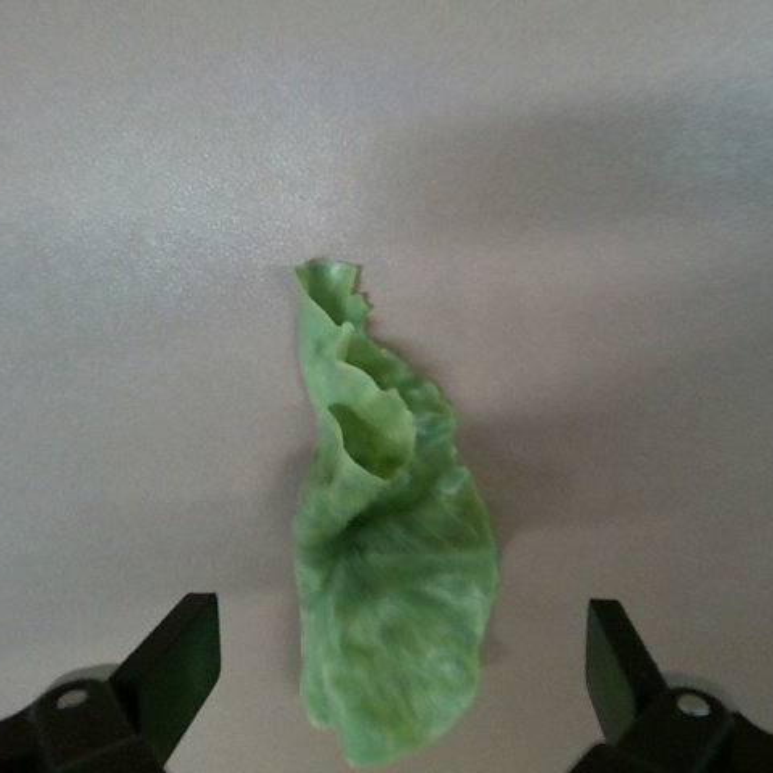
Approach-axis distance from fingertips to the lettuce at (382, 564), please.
1.4 inches
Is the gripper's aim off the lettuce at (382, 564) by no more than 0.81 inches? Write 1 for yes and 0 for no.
1
